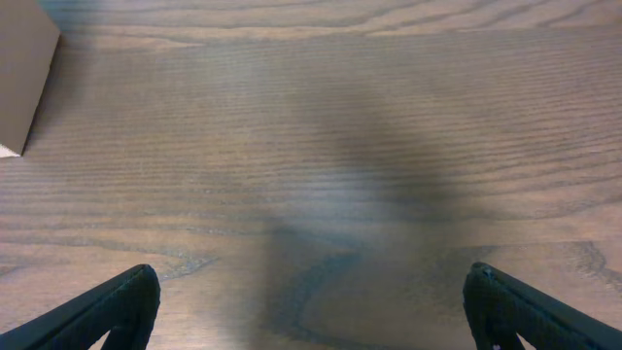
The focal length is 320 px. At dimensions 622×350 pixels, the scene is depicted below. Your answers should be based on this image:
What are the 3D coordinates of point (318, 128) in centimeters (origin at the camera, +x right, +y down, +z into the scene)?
(0.7, -3.1, 22.1)

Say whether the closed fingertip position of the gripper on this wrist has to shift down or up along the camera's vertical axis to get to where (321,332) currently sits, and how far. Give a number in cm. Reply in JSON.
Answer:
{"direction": "down", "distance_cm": 4.7}

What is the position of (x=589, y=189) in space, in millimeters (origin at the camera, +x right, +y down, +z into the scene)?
(174, 10, 193)

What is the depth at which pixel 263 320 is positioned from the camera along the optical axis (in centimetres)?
16.5

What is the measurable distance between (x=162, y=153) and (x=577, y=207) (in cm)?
26.6

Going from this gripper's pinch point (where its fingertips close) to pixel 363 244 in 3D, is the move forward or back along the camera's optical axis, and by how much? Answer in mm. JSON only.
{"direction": "forward", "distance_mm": 88}

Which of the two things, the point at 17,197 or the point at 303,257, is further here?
the point at 17,197

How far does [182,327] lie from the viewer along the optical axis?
165 millimetres

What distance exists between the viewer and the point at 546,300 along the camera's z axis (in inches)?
2.80

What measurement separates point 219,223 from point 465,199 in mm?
151

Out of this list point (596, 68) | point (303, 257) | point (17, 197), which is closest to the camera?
point (303, 257)

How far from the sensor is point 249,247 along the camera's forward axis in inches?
7.23

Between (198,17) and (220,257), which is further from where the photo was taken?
(198,17)

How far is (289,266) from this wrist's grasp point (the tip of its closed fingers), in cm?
8.6

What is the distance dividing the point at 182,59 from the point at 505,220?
26.1cm

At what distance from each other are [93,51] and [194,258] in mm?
210

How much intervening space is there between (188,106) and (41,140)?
4.16 inches

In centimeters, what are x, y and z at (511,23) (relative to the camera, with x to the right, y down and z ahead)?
(17.3, -12.7, 26.5)

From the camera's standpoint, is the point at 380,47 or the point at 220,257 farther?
the point at 380,47

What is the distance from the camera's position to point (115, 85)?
0.809ft

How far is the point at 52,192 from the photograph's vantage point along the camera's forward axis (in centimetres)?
20.4

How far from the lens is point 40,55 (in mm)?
252

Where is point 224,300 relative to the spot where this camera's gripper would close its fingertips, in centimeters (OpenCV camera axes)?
(-4.5, 3.4, 7.6)

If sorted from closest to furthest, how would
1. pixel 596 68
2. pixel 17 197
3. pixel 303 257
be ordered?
pixel 303 257, pixel 17 197, pixel 596 68

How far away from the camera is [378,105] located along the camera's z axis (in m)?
0.229

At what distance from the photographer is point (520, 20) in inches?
10.47

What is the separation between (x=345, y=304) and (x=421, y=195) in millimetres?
80
